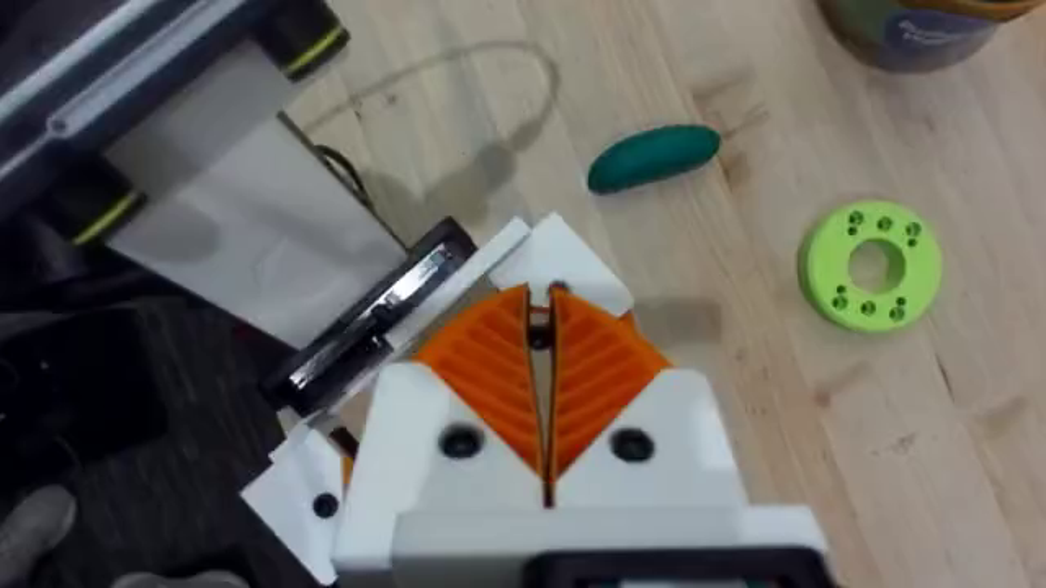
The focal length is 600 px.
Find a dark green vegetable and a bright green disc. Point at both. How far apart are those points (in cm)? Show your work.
Dark green vegetable: pixel (659, 154), depth ~ 39.0 cm
Bright green disc: pixel (876, 221), depth ~ 39.3 cm
Offset across the image ~ 15.0 cm
Depth offset = 39.3 - 39.0 = 0.3 cm
Distance = sqrt(offset across the image**2 + depth offset**2) = sqrt(15.0**2 + 0.3**2) = 15.0 cm
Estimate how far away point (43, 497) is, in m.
1.333
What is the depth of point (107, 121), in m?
0.129
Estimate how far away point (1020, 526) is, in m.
0.403
